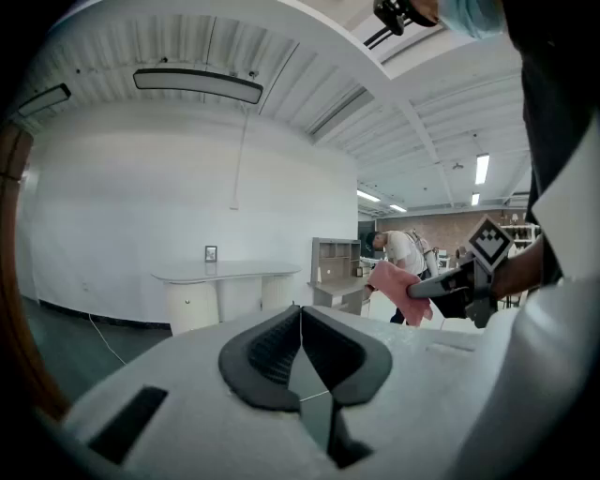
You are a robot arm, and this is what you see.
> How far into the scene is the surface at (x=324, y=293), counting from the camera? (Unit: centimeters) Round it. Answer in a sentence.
From the viewpoint of this photo, the surface at (x=324, y=293) is 161 centimeters away.
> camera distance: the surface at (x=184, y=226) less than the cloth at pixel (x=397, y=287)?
no
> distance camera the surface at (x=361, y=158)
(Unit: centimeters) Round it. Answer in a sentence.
The z-distance from the camera to the surface at (x=361, y=158) is 251 centimeters.
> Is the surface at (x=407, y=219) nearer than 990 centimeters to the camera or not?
yes
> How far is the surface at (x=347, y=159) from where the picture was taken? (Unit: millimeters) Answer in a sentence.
From where the picture was taken, the surface at (x=347, y=159) is about 2315 millimeters away.
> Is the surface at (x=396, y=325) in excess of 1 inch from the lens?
yes
